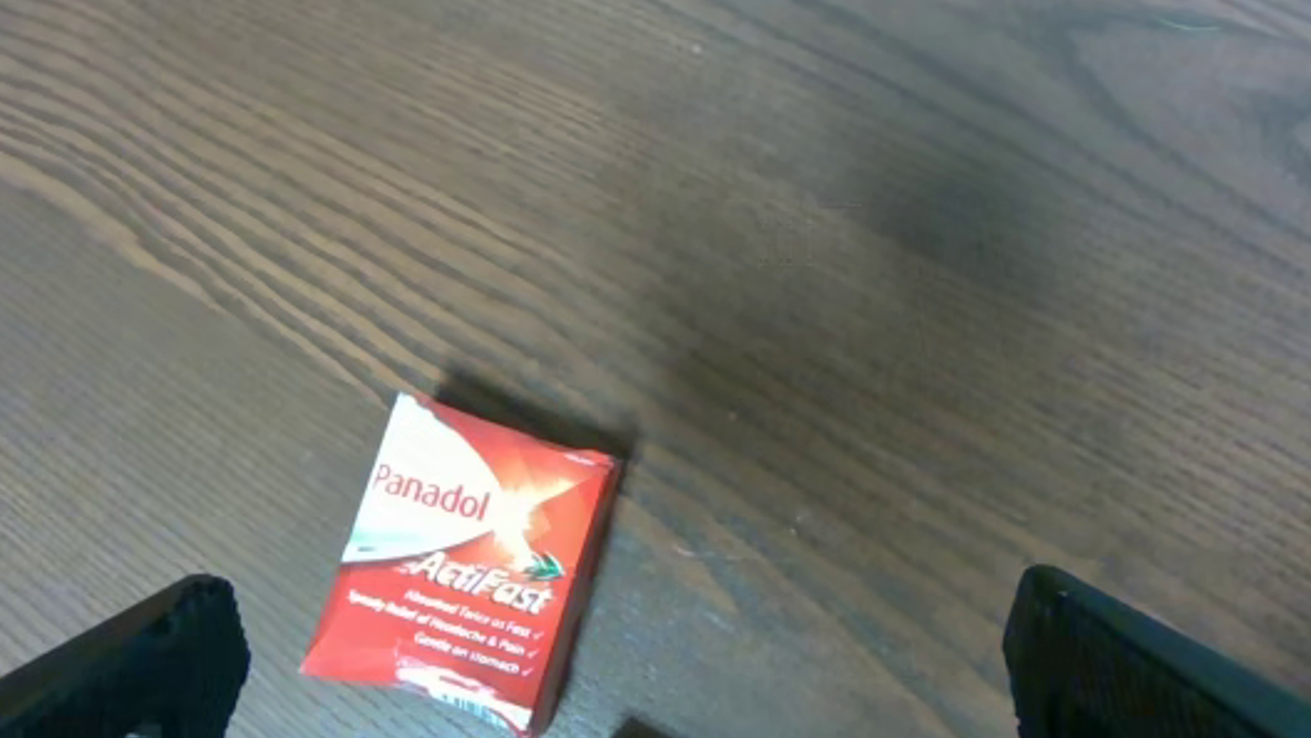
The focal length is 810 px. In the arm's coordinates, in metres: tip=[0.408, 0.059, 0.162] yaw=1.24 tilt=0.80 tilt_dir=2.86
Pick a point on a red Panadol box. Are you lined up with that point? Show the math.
Red Panadol box: pixel (453, 612)
Where the gripper would land if it went straight down: (626, 617)
Gap right in the image ~ -0.048 m
Gap up in the image ~ 0.001 m
Image right, in the arm's axes = (cos(yaw), sin(yaw)) = (cos(1.24), sin(1.24)) = (0.325, 0.946)
Image up, in the arm's axes = (-sin(yaw), cos(yaw)) = (-0.946, 0.325)
Move = gap right * image right + gap up * image up = -0.048 * (0.325, 0.946) + 0.001 * (-0.946, 0.325) = (-0.017, -0.045) m
Goal = tip + move = (0.408, 0.059) + (-0.017, -0.045) = (0.391, 0.014) m
Length of the move = sqrt((-0.017)**2 + (-0.045)**2) = 0.048 m
Lined up (within 0.02 m)? 0.048 >= 0.02, so no
